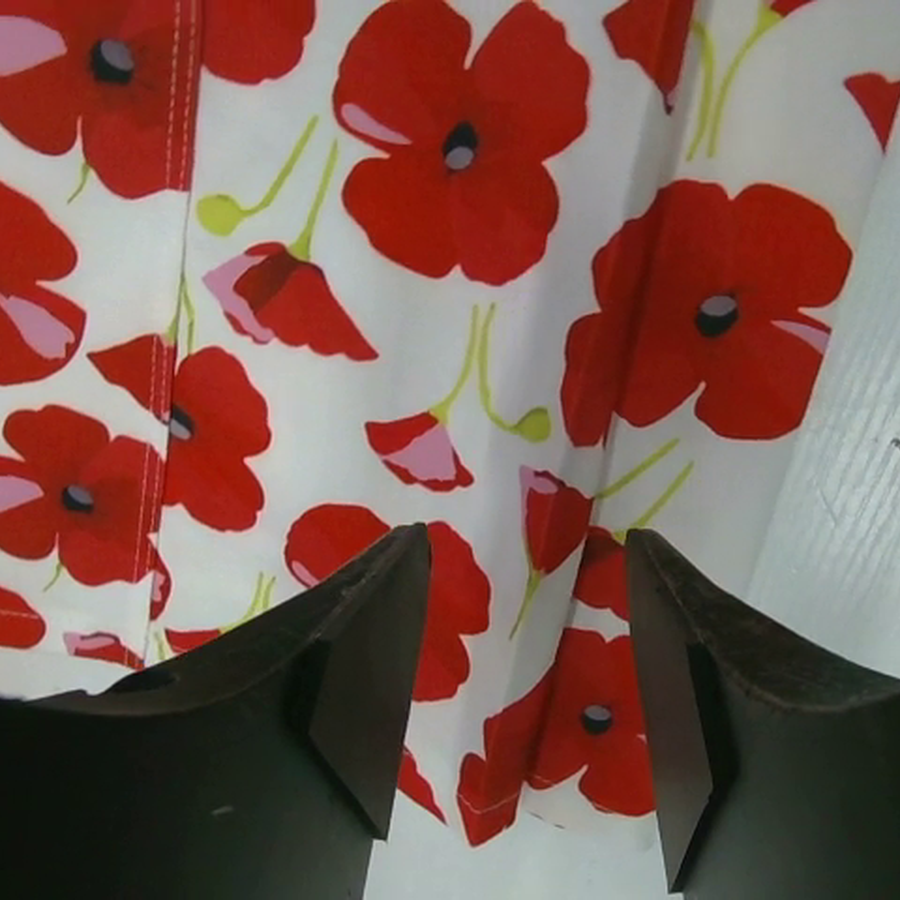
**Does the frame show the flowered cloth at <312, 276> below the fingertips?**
no

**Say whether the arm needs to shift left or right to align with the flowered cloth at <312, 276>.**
left

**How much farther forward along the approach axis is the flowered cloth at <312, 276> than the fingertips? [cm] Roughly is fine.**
7 centimetres

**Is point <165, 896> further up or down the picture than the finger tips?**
down

